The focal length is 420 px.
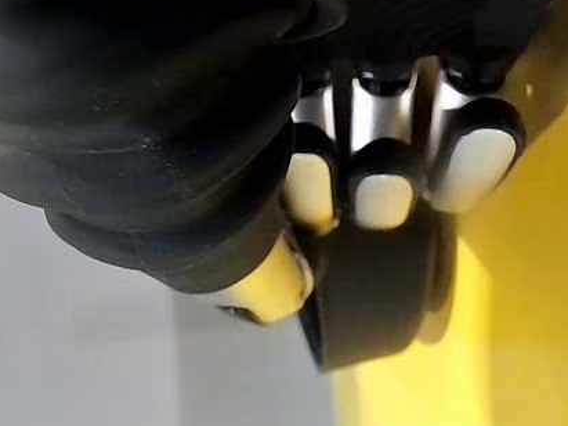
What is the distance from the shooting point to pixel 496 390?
15.0cm

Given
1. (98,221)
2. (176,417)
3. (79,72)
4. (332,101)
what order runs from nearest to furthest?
(79,72) → (98,221) → (332,101) → (176,417)

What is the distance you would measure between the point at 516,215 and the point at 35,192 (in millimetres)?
133

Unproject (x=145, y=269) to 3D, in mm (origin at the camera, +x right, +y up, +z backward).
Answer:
(-26, -11, -82)

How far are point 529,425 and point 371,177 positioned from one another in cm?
10.8

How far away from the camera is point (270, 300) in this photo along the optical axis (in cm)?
11.0

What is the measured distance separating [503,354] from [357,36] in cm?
12.5

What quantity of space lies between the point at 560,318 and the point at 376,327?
58mm

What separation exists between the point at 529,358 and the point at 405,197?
0.255 feet

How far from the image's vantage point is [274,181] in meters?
0.08

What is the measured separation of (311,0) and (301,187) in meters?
0.05

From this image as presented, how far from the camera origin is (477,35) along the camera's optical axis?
83 mm

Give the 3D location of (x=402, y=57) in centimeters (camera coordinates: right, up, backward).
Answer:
(2.6, 3.3, -8.9)

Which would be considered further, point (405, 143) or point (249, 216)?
point (405, 143)

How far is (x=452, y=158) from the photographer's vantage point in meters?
0.10

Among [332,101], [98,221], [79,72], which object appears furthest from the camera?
[332,101]

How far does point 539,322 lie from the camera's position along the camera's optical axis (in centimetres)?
13.1

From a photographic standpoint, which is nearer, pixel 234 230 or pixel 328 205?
pixel 234 230

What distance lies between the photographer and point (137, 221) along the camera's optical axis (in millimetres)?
72

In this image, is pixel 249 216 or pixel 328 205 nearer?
pixel 249 216

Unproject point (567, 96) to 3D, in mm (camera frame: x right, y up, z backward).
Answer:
(82, 34, -116)

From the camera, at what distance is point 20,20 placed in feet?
0.15

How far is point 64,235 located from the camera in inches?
3.23
